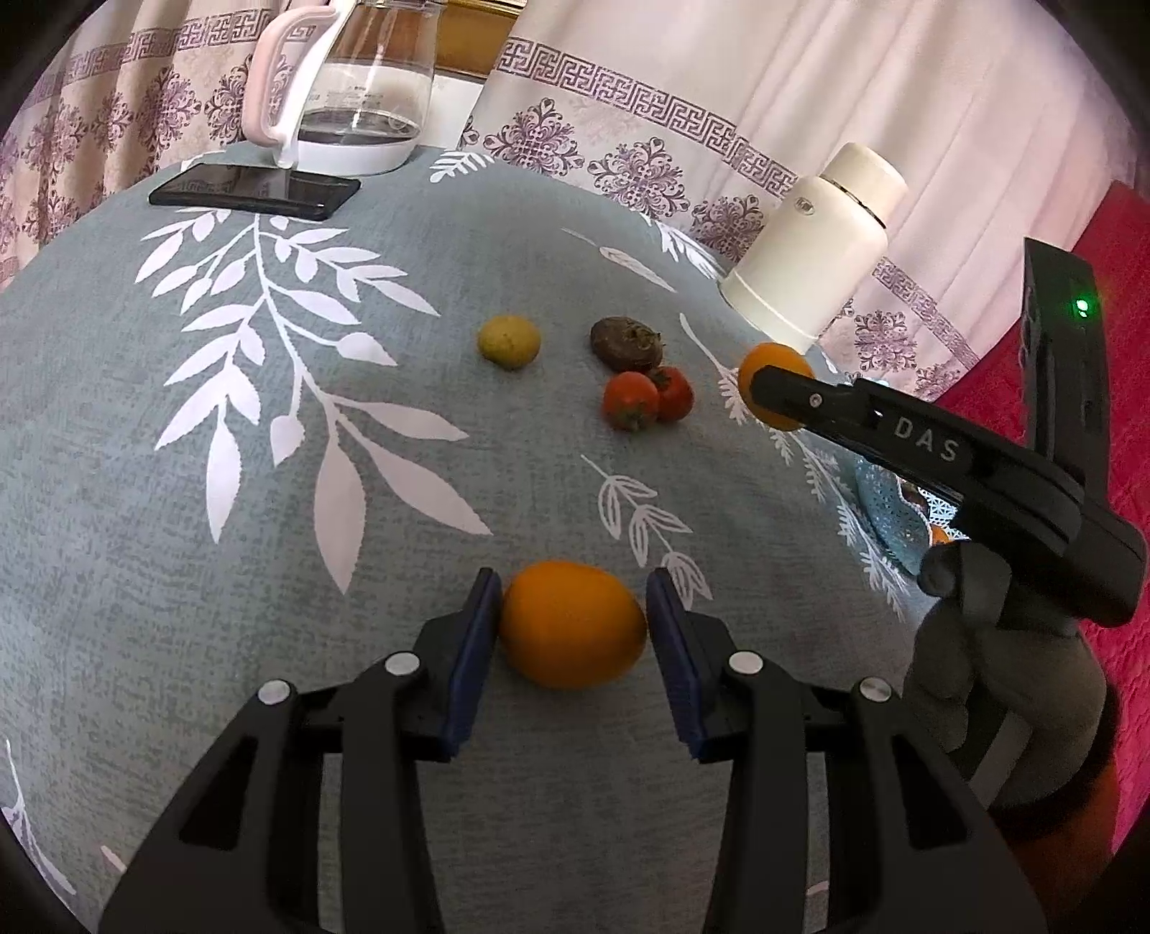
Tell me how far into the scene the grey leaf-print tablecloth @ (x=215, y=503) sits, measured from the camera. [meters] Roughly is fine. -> Maybe 0.10 meters.
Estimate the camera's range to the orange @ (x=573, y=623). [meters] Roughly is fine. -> That's 0.10 meters.
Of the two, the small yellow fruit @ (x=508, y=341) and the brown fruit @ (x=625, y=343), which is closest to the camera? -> The small yellow fruit is closer to the camera.
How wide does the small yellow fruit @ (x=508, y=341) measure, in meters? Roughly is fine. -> Approximately 0.03 meters.
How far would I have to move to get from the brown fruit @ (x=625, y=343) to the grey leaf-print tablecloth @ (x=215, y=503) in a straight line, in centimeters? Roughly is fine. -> roughly 21 centimeters
